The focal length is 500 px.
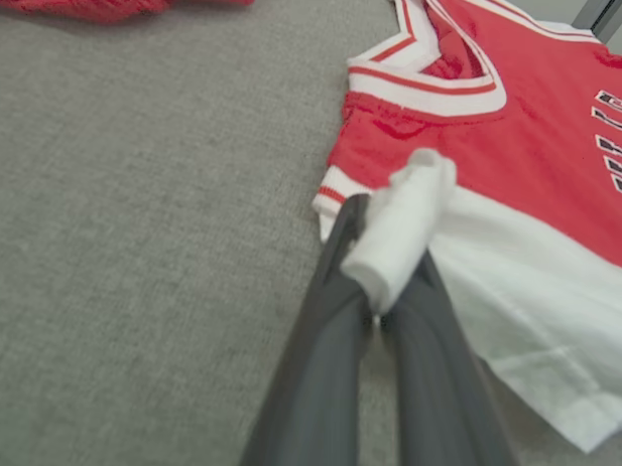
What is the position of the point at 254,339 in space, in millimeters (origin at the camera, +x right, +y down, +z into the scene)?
(-15, 30, 147)

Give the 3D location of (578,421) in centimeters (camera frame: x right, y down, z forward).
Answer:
(8.0, 5.7, 14.4)

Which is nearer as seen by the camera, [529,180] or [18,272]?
[18,272]

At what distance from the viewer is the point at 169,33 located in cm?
21.9

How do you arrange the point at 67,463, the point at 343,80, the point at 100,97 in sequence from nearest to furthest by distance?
the point at 67,463 < the point at 100,97 < the point at 343,80

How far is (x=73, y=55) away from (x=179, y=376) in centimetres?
13.3

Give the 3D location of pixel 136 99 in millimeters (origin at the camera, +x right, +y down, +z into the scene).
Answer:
(-64, -50, 190)

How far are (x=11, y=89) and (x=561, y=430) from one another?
21.1cm

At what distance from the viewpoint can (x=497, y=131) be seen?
0.733 feet

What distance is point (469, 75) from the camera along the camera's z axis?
24.7 cm

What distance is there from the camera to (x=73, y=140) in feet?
0.564

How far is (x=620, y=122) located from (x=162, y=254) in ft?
0.888

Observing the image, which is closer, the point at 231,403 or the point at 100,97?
the point at 231,403

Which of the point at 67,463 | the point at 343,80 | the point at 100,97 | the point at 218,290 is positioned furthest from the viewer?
the point at 343,80

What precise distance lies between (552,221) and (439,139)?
0.194ft

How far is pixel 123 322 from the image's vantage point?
0.142 m

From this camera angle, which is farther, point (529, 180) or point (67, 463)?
point (529, 180)

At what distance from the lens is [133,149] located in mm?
175

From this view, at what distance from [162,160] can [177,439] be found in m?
0.088

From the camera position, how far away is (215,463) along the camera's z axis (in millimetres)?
129

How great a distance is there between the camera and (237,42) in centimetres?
22.7

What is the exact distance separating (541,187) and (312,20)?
149mm

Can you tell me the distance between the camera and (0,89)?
0.584 ft
